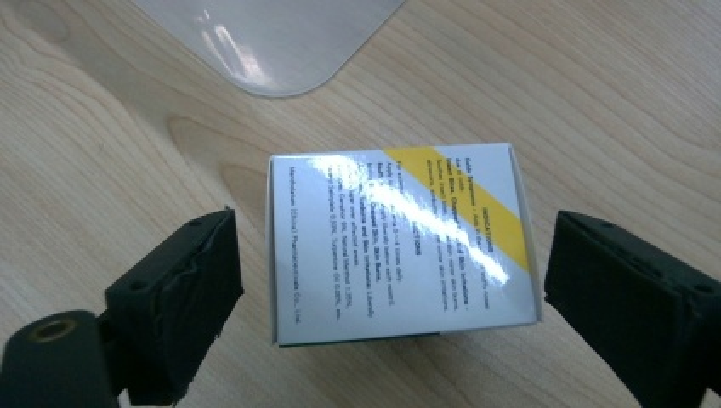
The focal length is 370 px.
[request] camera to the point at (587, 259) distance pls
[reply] The depth is 7.9 centimetres.
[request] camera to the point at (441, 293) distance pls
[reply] The depth is 8.4 centimetres.
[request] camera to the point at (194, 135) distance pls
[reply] The depth is 13.6 centimetres.
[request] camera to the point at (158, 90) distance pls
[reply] The depth is 13.9 centimetres.
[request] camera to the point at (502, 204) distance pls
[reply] The depth is 8.9 centimetres.
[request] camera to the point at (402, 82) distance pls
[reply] The depth is 14.6 centimetres.
